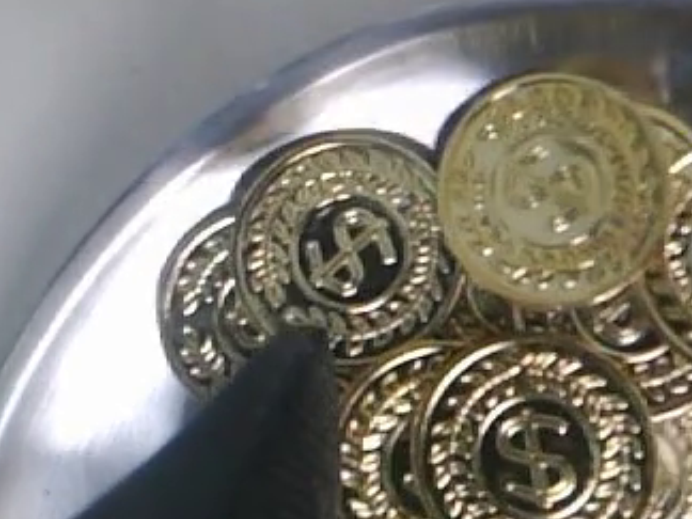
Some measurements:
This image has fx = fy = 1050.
A gripper closing on the gold coin at (554,169) needs an opening of about 33 mm.
The camera depth at the gold coin at (554,169) is 153 mm.
The distance separating the gold coin at (554,169) and the plate at (84,402) is roughly 79 mm.
